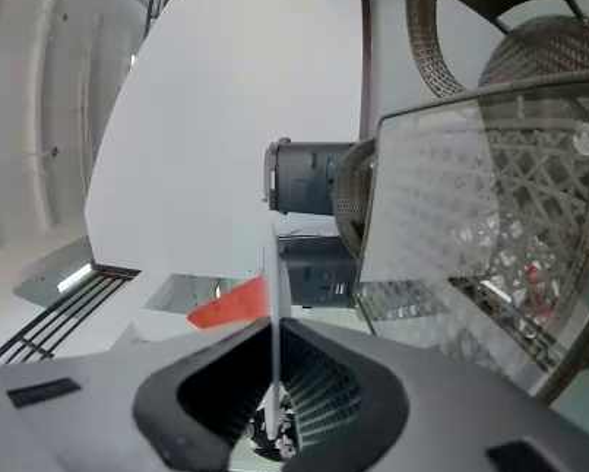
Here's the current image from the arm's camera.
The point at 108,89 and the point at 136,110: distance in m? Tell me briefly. Somewhere around 4.59 m.
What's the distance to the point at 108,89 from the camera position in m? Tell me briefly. Its depth is about 3.94 m.
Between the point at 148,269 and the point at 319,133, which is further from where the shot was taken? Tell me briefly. That's the point at 148,269.
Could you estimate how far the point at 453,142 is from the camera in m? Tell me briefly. Roughly 0.31 m from the viewpoint.
